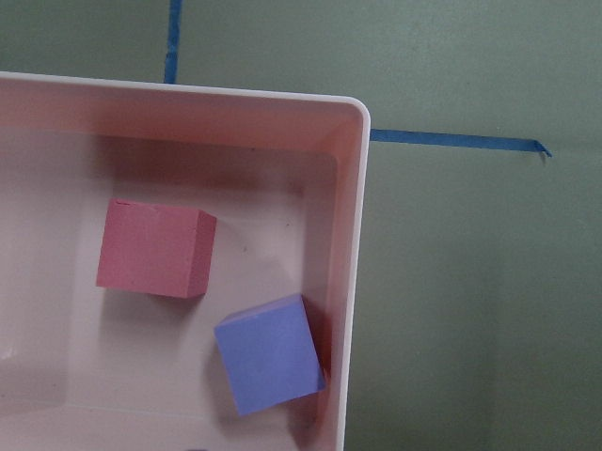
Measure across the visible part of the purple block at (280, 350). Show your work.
Real span ~ 6.1 cm
Endpoints: (225, 367), (313, 341)
Span in pixels = sqrt((313 - 225)**2 + (367 - 341)**2) = 92 px
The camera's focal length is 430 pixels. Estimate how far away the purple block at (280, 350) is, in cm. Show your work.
Depth = focal length * real span / span in pixels = 430 * 6.1 / 92 = 28.5 cm
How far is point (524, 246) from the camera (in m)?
0.356
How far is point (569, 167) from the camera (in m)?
0.359
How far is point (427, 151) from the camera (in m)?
0.361
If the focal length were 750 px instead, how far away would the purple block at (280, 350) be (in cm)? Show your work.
Depth = focal length * real span / span in pixels = 750 * 6.1 / 92 = 49.7 cm
